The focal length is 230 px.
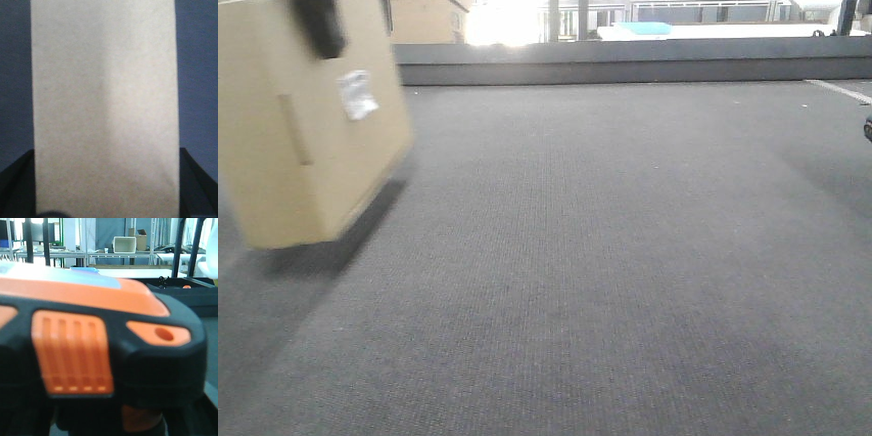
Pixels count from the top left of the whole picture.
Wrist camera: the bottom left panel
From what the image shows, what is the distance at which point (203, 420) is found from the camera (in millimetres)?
79

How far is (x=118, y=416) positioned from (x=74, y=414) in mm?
18

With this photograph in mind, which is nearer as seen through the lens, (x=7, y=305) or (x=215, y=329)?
(x=7, y=305)

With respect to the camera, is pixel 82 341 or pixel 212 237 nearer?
pixel 82 341

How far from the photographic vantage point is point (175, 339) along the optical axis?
0.206 feet

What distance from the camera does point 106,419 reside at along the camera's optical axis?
3.15 inches

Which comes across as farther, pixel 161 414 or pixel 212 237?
pixel 212 237

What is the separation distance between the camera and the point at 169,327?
6.7cm

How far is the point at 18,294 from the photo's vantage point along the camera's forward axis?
6.3 cm

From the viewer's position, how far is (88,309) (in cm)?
6.5

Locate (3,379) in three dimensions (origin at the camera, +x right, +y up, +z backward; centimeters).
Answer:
(-2.6, -1.3, -5.8)

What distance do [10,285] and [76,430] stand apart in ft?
0.191

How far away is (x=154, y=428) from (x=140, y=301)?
41 millimetres

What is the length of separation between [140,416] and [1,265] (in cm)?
7.1

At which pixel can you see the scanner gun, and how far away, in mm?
[74, 331], 58 mm

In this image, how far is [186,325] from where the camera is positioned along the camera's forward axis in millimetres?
68

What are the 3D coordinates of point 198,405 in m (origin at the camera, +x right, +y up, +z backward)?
(0.032, -0.028, -0.085)

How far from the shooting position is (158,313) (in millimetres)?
72
